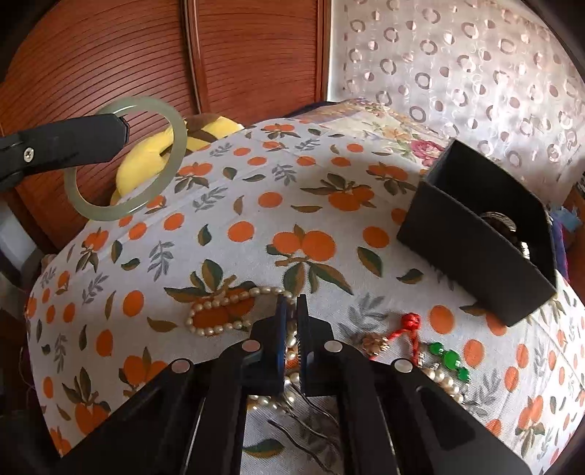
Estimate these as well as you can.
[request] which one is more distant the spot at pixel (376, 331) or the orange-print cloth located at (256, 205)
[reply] the orange-print cloth located at (256, 205)
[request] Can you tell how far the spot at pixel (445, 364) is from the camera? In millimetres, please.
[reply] about 98 mm
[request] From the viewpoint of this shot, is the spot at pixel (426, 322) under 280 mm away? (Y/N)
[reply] Y
